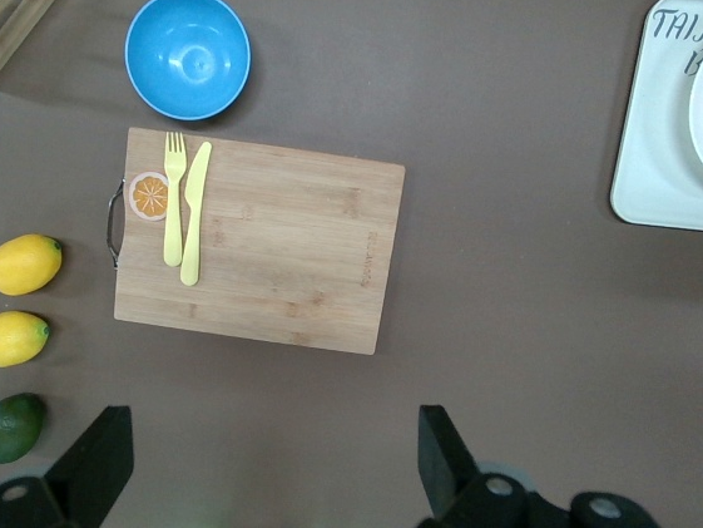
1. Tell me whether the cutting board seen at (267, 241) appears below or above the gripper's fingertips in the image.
The cutting board seen at (267, 241) appears above the gripper's fingertips in the image.
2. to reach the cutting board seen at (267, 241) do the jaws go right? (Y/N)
N
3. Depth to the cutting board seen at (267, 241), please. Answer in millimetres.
Roughly 582 mm from the viewpoint.
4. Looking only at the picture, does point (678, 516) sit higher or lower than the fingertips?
Point (678, 516) is lower in the picture.
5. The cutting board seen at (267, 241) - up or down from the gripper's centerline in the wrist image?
Up.
